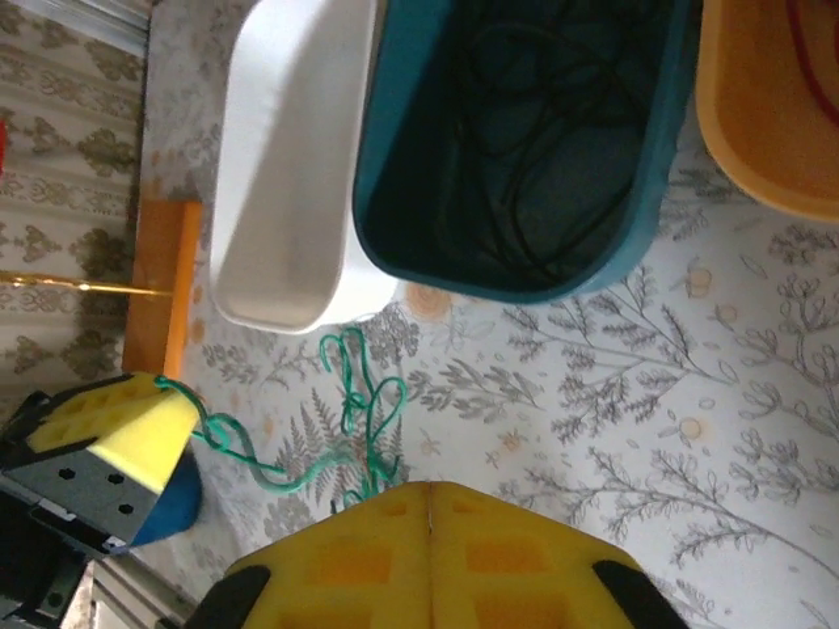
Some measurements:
Question: Which is closer to the tips of the gripper's fingers, the white oblong plastic tray at x=292, y=271 or the orange tub at x=767, y=131?
Answer: the orange tub

Question: left or right: gripper position relative to the patterned cloth at x=657, y=412 in the image?
Answer: left

Question: Horizontally in the photo, is the path from the patterned cloth at x=657, y=412 to the teal bin at x=429, y=223 to the right or to the left?
Answer: left

